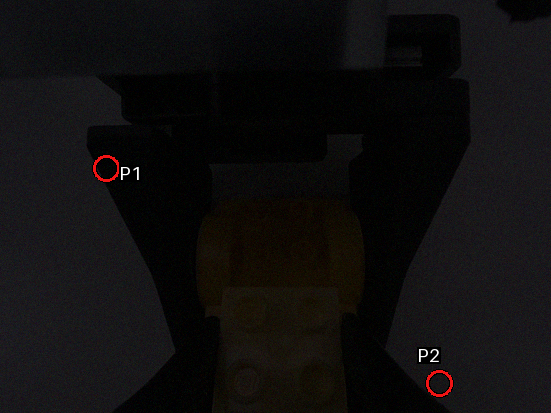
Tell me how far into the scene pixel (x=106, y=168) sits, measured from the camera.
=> approximately 89 millimeters
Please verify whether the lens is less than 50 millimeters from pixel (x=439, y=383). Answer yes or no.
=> no
